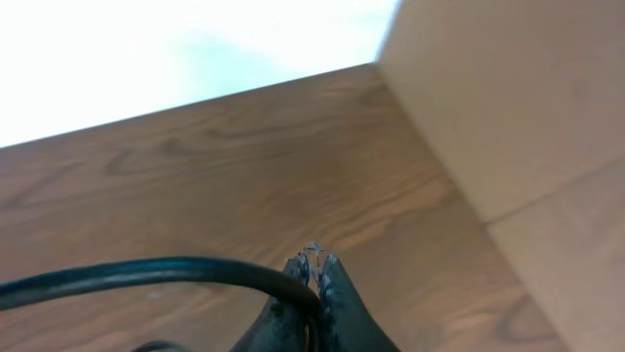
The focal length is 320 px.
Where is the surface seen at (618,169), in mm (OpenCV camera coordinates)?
(355, -5, 360)

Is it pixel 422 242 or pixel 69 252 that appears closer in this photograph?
pixel 69 252

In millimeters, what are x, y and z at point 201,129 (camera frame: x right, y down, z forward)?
(-192, -80, 566)

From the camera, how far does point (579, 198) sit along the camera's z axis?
16.00 inches

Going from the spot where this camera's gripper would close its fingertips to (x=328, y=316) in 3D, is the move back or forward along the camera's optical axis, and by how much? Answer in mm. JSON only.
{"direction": "back", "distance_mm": 25}

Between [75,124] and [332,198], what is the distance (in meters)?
0.443

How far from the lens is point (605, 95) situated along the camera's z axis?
349 mm

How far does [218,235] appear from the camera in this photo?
0.483 metres

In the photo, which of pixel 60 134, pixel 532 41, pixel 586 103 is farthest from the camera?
pixel 60 134

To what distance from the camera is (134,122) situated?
0.551 m

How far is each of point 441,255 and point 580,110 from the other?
279mm

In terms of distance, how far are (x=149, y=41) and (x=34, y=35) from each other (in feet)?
0.422

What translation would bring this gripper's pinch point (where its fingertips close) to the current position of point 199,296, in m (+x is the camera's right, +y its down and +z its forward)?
(-0.152, 0.135, 0.345)

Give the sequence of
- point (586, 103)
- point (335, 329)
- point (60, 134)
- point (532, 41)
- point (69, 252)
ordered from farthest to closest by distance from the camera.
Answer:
point (60, 134) → point (69, 252) → point (532, 41) → point (586, 103) → point (335, 329)

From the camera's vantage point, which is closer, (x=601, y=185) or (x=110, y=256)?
(x=601, y=185)

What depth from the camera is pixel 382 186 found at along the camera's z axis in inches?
22.35

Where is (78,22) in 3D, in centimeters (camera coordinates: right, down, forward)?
(-28.9, -19.0, 39.4)

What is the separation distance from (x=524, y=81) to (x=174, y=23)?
0.491m

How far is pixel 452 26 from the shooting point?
0.499 m

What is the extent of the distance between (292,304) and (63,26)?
487 millimetres

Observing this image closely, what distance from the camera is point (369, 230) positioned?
0.524m

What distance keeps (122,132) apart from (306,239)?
0.362 meters

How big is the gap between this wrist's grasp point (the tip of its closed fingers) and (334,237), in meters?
0.422

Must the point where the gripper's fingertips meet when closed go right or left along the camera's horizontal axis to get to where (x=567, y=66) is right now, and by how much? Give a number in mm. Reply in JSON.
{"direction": "right", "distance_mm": 308}

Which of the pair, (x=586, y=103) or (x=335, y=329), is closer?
(x=335, y=329)

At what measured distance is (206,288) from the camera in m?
0.445

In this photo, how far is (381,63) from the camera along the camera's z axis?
27.15 inches
